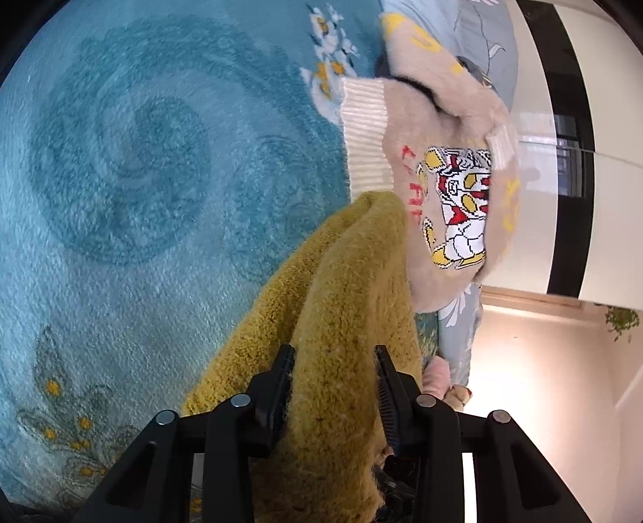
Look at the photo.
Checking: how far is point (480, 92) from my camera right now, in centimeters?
25.1cm
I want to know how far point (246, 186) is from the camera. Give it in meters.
0.145m
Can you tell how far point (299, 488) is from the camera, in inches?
2.6in
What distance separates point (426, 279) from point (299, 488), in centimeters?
29.5cm
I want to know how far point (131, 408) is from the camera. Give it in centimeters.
8.7cm
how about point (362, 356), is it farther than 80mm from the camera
Yes
